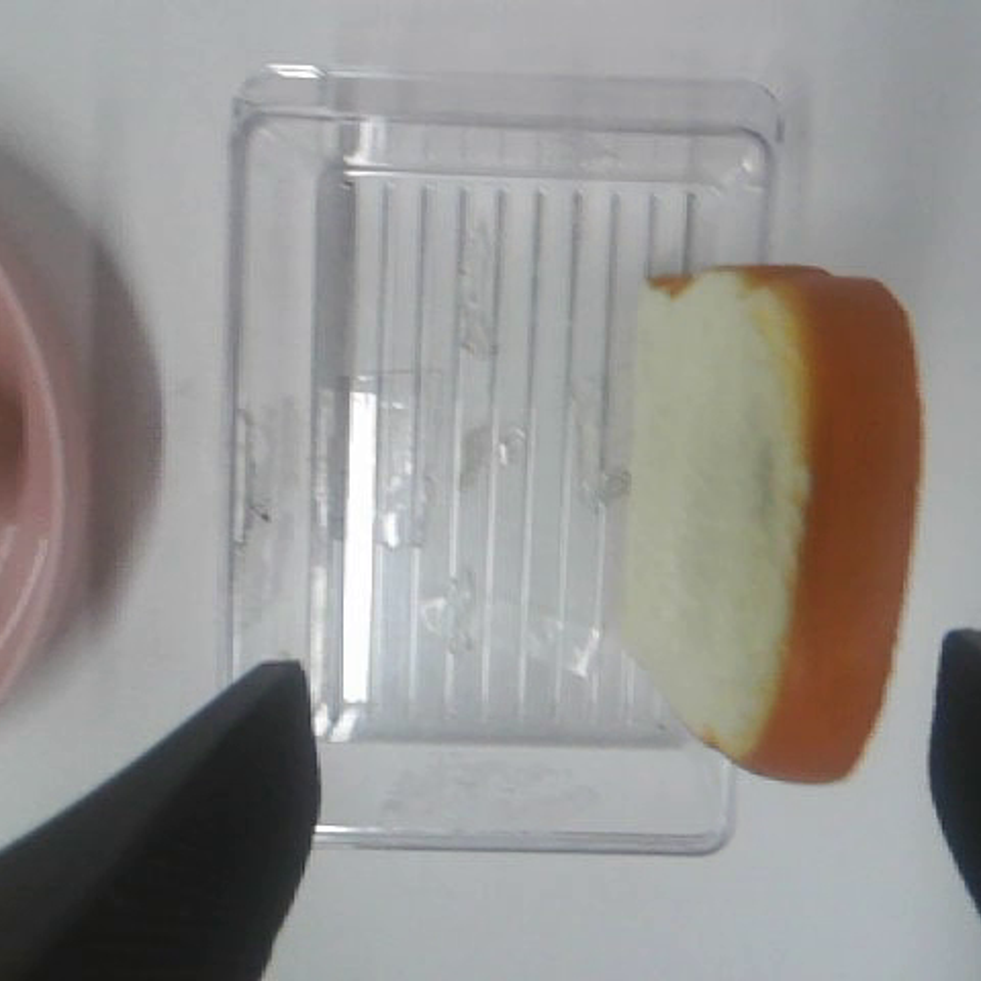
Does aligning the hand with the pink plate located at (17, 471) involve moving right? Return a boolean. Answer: false
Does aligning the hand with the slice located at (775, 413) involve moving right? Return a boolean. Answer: true
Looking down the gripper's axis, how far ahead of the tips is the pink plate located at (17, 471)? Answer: 18.0 centimetres
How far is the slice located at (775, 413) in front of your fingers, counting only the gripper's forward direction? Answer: 7.6 centimetres
